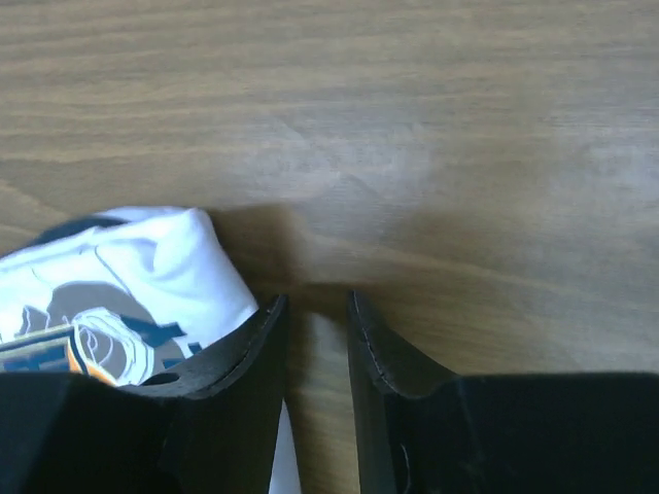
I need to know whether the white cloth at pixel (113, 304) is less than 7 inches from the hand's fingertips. Yes.
